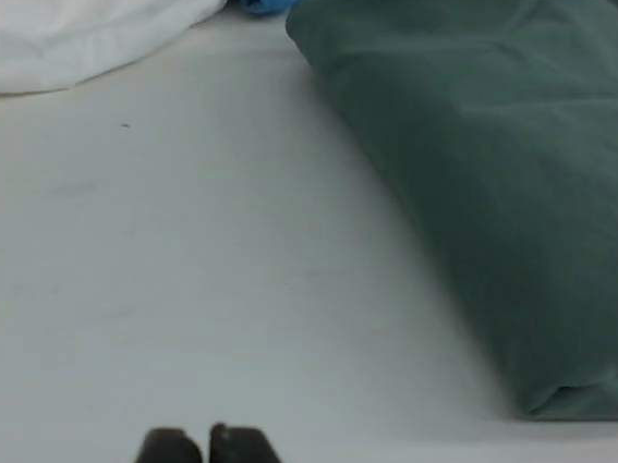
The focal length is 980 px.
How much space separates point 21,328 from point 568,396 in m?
0.169

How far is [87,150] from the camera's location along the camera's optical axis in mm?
392

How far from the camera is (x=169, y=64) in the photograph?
1.469 feet

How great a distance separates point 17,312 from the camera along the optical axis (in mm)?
319

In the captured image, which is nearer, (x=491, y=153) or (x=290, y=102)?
(x=491, y=153)

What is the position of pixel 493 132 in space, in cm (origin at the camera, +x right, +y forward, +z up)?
(6.2, 34.6, 3.4)

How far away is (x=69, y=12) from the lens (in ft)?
1.427

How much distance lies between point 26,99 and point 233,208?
11.8 centimetres

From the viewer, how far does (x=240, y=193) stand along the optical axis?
1.232ft

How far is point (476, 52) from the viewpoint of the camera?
1.268 feet

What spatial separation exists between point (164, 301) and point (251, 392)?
0.162ft

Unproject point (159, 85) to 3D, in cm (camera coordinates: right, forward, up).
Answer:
(-6.6, 43.3, 6.5)

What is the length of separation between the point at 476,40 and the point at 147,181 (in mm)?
139

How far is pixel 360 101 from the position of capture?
0.381 m

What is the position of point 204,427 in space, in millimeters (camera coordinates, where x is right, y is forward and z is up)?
(-31, 288, -58)

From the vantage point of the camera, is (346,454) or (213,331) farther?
(213,331)

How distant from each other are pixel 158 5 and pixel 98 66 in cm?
4.3

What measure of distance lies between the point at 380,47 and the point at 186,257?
117mm

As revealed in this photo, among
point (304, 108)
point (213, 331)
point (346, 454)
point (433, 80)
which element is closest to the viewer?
point (346, 454)

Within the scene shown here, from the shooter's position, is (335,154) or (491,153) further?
(335,154)

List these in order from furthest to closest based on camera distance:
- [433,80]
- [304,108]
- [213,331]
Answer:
[304,108] → [433,80] → [213,331]

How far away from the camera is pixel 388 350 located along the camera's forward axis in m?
0.317

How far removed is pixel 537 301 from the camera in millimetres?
298
